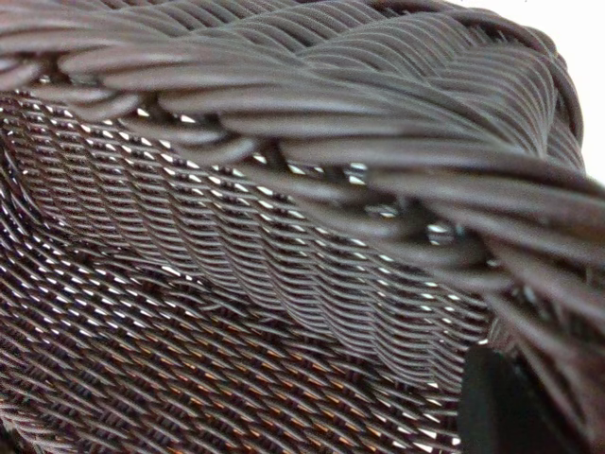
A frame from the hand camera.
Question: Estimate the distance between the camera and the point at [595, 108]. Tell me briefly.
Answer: The depth is 11.3 inches.

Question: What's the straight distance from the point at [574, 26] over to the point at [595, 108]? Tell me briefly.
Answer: approx 1.6 inches

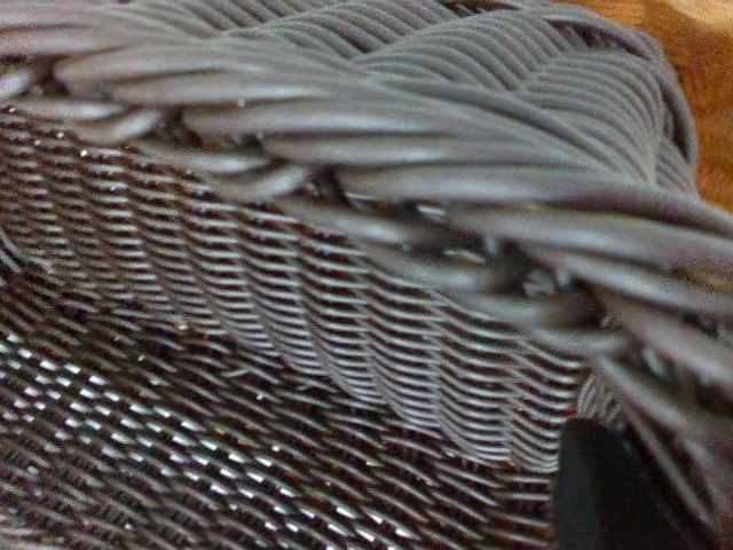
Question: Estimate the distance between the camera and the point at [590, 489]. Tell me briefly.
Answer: The depth is 3.9 inches.

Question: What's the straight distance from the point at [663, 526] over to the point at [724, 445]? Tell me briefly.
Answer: approx 0.7 inches

